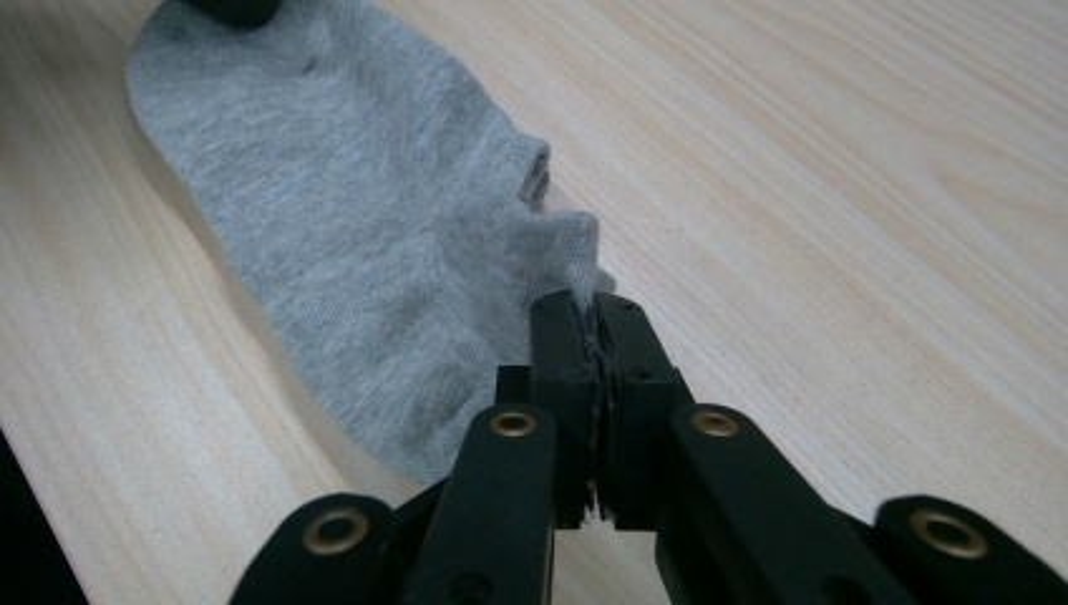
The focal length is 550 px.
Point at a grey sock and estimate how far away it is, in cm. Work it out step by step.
Position in the image: (366, 177)
Endpoints: (243, 278), (498, 111)
Size in the image = sqrt((498 - 243)**2 + (278 - 111)**2) = 305 px
Actual size ~ 7.7 cm
Distance = focal length * actual size / size in the image = 550 * 7.7 / 305 = 13.9 cm
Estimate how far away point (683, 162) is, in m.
0.17
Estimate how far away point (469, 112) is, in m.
0.14
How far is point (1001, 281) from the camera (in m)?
0.16
